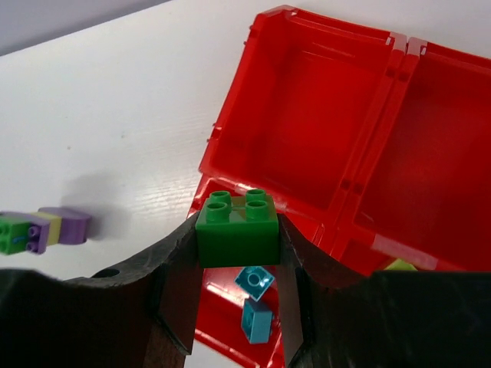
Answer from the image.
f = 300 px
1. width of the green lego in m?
0.033 m
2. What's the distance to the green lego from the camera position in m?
0.117 m
